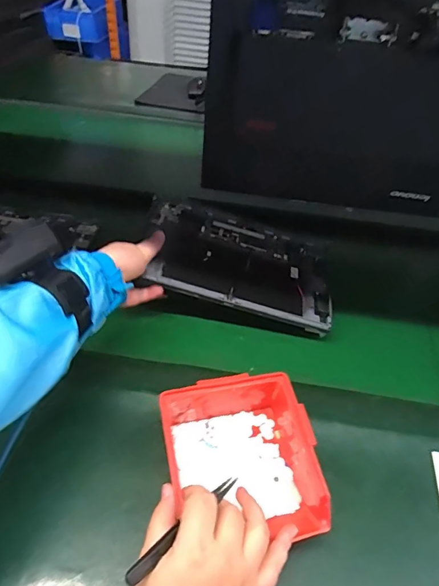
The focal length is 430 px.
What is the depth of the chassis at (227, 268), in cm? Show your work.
Opposite edges: (150, 263), (332, 315)
Actual span ≈ 24.4 cm
Apparent span = √((332 − 150)² + (315 − 263)²) = 189 px
Distance from the camera = focal length × actual span / apparent span = 430 × 24.4 / 189 = 55.5 cm
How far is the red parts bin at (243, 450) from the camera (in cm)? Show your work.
Opposite edges: (166, 456), (317, 456)
Actual span ≈ 13.4 cm
Apparent span = 317 − 166 = 151 px
Distance from the camera = focal length × actual span / apparent span = 430 × 13.4 / 151 = 38.2 cm
